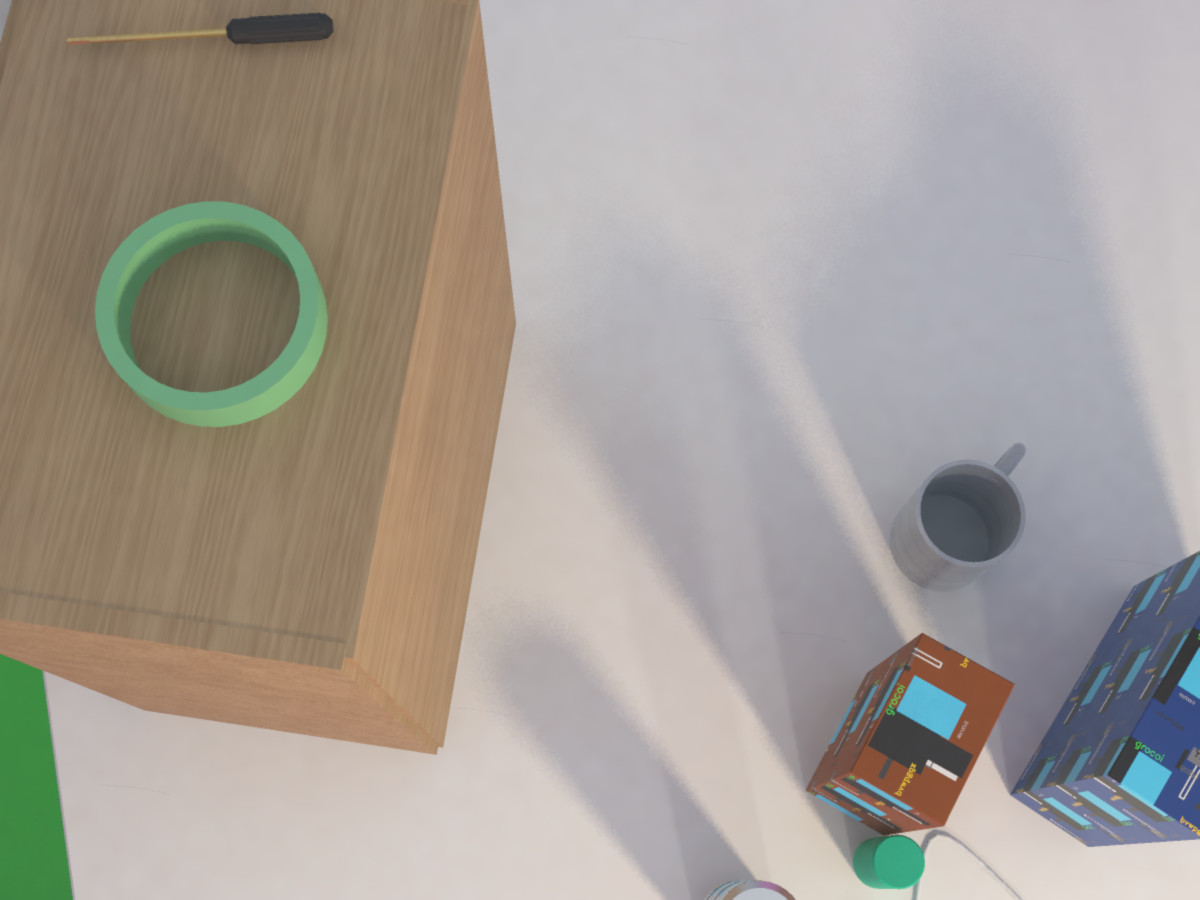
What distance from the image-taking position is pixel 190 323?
670mm

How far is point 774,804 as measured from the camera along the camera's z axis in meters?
1.045

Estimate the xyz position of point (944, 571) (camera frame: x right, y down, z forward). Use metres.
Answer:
(0.224, 0.079, 1.026)

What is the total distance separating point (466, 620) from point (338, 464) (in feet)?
1.426

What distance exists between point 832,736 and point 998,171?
1.427ft

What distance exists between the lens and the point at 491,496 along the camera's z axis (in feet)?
3.601

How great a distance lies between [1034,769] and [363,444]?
0.569 metres

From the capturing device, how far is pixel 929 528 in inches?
42.97

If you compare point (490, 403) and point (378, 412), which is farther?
point (490, 403)

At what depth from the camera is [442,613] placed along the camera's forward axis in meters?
0.931

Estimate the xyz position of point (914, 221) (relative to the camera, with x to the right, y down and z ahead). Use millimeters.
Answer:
(230, -167, 1156)

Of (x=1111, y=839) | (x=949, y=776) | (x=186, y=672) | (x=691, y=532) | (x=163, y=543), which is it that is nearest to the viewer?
(x=163, y=543)

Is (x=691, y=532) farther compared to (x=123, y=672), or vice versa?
(x=691, y=532)

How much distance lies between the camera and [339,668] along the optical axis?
632 millimetres

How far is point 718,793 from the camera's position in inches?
41.19

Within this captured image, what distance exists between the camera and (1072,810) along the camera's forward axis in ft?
3.202

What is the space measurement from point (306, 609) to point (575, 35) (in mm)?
678

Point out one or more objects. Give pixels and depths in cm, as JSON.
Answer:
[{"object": "mug", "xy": [959, 522], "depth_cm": 109.3}, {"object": "box", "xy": [910, 738], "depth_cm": 87.9}]
